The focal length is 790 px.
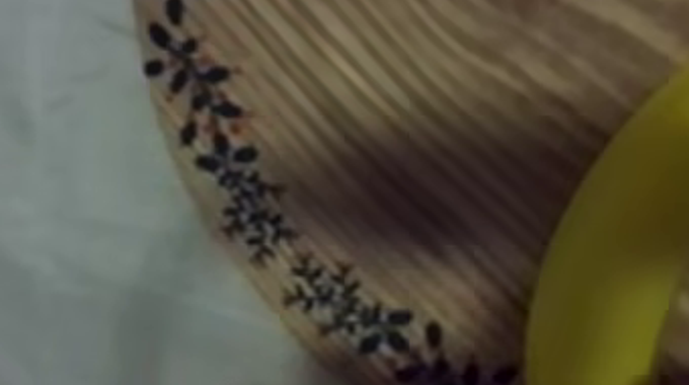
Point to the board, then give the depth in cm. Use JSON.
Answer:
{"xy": [410, 78], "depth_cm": 23.9}

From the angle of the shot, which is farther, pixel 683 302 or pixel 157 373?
pixel 157 373

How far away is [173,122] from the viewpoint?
0.28 m

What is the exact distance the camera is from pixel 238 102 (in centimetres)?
26.6

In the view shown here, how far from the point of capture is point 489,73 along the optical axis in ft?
0.75

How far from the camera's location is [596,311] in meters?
0.21

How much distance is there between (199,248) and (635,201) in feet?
0.54

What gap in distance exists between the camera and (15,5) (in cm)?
31.1

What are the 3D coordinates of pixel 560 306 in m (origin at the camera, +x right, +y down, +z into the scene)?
(0.061, 0.032, 0.215)

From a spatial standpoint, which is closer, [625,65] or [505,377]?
[625,65]

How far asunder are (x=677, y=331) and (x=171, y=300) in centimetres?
19.3

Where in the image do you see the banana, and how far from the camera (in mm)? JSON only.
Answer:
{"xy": [675, 221], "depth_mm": 197}

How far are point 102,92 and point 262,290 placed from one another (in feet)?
0.34

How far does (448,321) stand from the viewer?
249 mm

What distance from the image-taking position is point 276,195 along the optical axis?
10.51 inches

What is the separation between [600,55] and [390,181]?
0.253 feet

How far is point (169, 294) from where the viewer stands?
0.31 m

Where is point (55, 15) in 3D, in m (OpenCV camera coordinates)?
(-0.120, -0.073, 0.302)

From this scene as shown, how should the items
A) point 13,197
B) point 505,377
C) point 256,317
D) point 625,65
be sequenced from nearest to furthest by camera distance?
point 625,65
point 505,377
point 256,317
point 13,197
